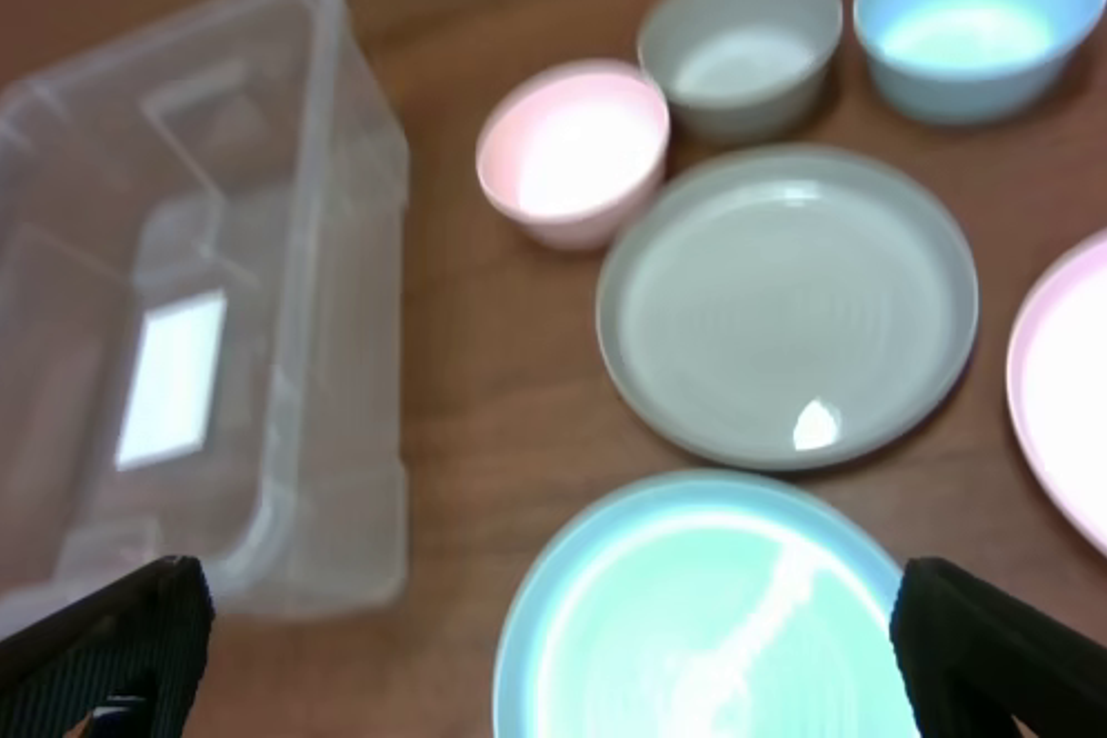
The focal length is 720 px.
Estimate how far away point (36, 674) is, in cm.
6.5
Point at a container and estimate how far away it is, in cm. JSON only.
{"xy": [158, 363], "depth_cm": 51.6}
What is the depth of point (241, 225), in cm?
56.8
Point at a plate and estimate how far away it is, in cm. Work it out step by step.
Position in the image: (785, 294)
Edge pixels: (599, 308), (976, 308)
Size in pixels = 976 - 599 = 377 px
Real size ≈ 19.1 cm
Distance = focal length · real size / size in pixels = 720 · 19.1 / 377 = 36.5 cm
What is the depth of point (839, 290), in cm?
38.1
